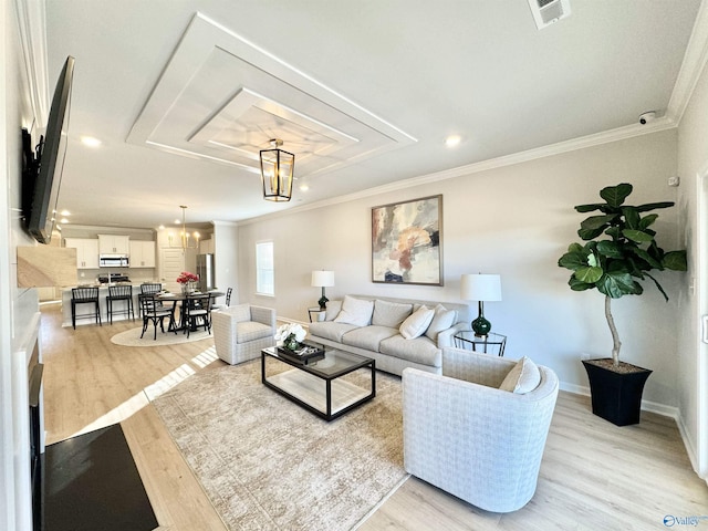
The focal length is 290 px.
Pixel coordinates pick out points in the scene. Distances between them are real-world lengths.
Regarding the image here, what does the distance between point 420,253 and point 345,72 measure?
2.92 metres

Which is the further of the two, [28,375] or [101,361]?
[101,361]

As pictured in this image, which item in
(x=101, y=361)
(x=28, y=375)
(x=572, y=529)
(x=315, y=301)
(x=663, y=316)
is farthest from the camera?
(x=315, y=301)

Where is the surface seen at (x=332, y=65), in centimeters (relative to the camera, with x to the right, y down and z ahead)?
(-14, -131, 190)

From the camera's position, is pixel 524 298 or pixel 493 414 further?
pixel 524 298

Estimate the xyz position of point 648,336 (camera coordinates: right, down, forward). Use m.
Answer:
(2.83, 0.69, 2.78)

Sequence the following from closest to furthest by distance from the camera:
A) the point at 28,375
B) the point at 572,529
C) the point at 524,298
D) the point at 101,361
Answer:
the point at 28,375, the point at 572,529, the point at 524,298, the point at 101,361

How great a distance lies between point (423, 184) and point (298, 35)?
10.1 ft

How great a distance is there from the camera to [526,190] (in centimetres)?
348

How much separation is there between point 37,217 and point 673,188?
4.46 metres

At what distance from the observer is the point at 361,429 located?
2.51 m

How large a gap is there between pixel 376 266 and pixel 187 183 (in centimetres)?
328

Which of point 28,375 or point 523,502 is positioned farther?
point 523,502

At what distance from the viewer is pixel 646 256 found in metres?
2.43

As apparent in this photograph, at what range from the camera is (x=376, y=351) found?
375 cm

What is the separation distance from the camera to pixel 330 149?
11.0ft

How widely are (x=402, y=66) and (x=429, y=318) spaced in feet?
9.08

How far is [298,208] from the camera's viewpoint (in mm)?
6504

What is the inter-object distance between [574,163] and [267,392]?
4212 mm

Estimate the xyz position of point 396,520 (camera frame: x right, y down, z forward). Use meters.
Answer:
(0.24, 1.46, 1.66)

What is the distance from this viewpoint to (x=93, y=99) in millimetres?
2197

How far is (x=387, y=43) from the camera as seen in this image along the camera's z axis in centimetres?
171

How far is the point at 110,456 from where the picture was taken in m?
1.43
